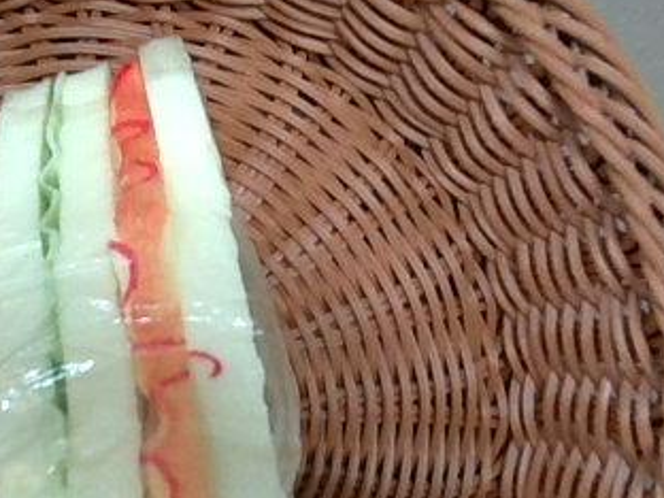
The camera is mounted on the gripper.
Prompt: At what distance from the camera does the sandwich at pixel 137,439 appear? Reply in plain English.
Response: The camera sees the sandwich at pixel 137,439 at a depth of 130 mm.

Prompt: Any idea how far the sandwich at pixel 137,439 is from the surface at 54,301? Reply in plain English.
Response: The estimated distance from the surface at 54,301 to the sandwich at pixel 137,439 is 34 mm.

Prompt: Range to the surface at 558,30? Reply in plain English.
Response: The distance between the lens and the surface at 558,30 is 184 mm.

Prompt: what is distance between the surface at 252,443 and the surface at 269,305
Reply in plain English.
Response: In the real scene, the surface at 252,443 and the surface at 269,305 are separated by 36 mm, point to point.

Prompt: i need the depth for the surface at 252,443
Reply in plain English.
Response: Seen from the camera, the surface at 252,443 lies at a depth of 135 mm.

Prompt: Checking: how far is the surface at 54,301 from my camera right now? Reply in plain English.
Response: The surface at 54,301 sits 147 mm from the camera.

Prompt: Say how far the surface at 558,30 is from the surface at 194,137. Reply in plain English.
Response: The distance separating the surface at 558,30 and the surface at 194,137 is roughly 79 mm.

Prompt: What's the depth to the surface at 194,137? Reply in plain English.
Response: From the viewpoint of this photo, the surface at 194,137 is 174 mm away.

